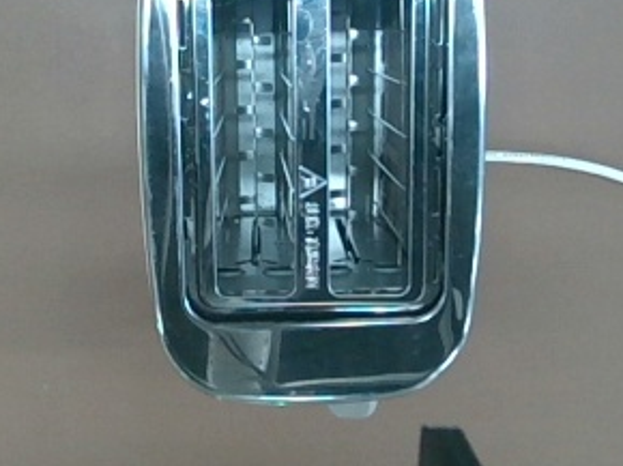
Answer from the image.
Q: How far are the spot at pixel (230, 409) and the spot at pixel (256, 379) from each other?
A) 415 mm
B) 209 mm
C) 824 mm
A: B
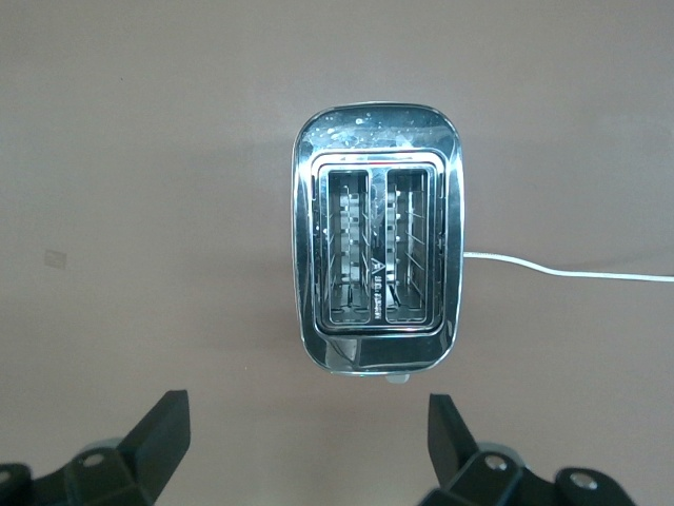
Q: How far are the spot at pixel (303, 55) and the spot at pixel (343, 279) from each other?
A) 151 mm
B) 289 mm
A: B
